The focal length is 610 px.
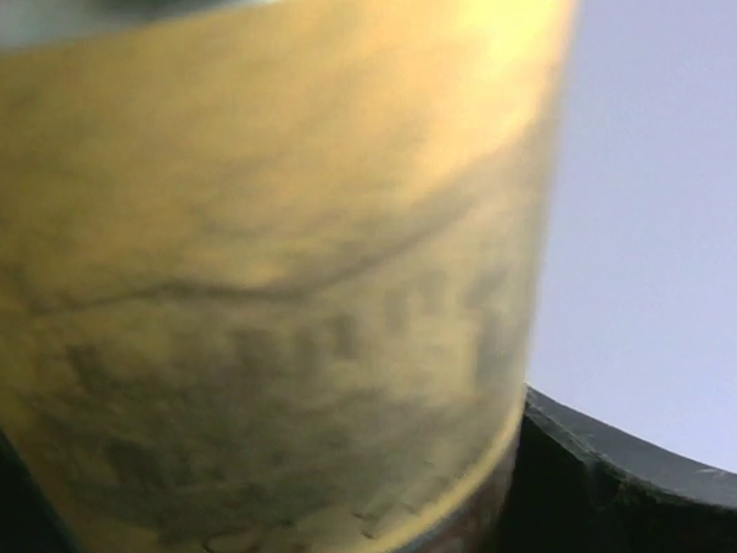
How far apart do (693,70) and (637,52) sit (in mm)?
50

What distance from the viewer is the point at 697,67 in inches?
22.69

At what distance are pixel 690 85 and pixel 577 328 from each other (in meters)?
0.248

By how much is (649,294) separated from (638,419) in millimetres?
135

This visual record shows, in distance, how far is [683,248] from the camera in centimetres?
61.9

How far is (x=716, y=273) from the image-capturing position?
61.9cm

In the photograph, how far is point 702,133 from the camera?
0.588m

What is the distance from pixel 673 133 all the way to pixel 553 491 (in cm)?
60.0

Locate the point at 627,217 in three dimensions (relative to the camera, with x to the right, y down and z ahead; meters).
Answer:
(0.249, -0.056, 0.620)

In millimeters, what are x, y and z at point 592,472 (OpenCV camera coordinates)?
(29, 26, 83)

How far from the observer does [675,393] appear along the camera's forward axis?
65.4 cm

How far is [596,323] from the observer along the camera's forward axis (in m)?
0.650

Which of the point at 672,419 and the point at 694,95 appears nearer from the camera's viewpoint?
the point at 694,95

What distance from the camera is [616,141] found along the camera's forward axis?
0.603 m

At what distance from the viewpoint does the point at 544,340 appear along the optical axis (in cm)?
65.8

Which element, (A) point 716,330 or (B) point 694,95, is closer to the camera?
(B) point 694,95

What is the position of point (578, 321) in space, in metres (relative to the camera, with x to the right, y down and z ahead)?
(0.215, 0.047, 0.653)

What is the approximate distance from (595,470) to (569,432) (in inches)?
0.65

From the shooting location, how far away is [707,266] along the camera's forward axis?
0.619m

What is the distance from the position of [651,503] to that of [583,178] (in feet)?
1.892
